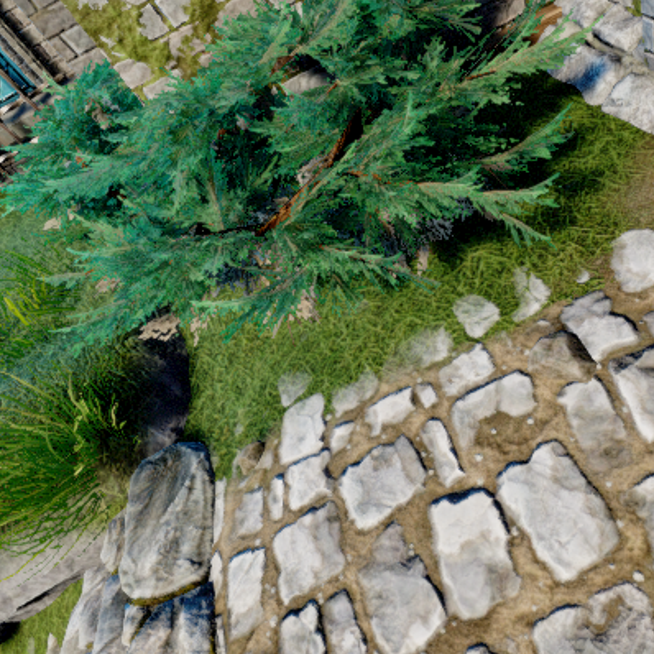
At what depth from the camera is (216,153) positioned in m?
2.96

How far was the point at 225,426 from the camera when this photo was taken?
10.6 ft

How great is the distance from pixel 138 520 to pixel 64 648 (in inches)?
44.9

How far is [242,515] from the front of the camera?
2689mm

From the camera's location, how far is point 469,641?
6.00 feet

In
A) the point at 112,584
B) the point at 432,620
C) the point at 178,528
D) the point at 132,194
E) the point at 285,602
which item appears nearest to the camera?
the point at 432,620

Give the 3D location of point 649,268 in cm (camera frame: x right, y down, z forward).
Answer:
(136, -25, 204)

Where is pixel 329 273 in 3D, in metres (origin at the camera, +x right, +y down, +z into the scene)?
(0.02, -0.22, 2.06)

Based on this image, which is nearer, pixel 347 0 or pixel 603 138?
pixel 347 0

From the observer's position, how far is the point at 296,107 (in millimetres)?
2102

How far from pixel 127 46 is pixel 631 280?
3.18 m

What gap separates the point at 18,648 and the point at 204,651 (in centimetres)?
260

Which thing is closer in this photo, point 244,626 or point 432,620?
point 432,620

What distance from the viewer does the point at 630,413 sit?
1830 millimetres

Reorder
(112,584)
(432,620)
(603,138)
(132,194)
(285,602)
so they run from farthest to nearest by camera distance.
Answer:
(132,194), (112,584), (603,138), (285,602), (432,620)

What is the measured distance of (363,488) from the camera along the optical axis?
92.6 inches

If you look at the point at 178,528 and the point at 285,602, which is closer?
the point at 285,602

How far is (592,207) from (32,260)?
447cm

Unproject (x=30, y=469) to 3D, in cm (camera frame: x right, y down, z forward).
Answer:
(-156, 74, 315)

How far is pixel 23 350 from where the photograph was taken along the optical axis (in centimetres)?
446

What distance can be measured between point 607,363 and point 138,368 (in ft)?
9.24

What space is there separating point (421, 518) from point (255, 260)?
1.30 meters

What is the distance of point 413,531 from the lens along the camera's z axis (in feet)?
6.97
